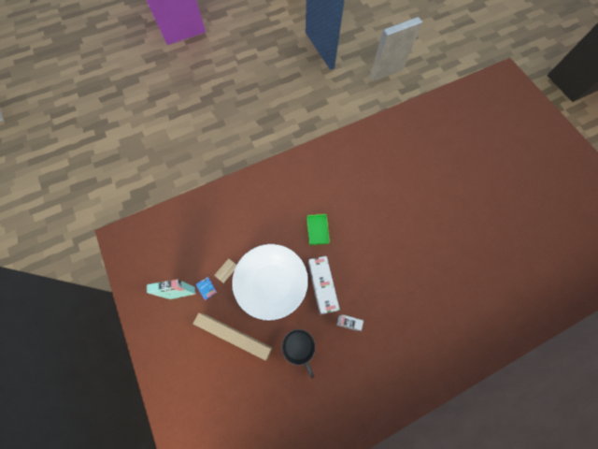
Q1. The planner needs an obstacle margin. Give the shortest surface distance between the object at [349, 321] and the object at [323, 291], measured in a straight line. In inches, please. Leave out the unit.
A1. 0.6

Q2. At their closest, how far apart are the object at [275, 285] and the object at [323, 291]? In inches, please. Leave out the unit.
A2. 0.6

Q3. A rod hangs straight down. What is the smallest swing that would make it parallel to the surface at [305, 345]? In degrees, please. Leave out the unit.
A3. 89

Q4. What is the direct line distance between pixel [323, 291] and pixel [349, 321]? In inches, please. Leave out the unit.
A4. 4.0

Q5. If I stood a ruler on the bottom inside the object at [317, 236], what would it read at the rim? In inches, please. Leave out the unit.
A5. 0.6

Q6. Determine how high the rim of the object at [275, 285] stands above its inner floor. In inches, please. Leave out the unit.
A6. 2.2

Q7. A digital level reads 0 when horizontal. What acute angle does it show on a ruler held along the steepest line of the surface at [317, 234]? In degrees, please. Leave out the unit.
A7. 0

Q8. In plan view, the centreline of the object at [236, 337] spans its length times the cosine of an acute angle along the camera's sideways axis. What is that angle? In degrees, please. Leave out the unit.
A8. 25

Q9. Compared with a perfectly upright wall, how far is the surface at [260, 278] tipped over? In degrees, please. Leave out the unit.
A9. 89

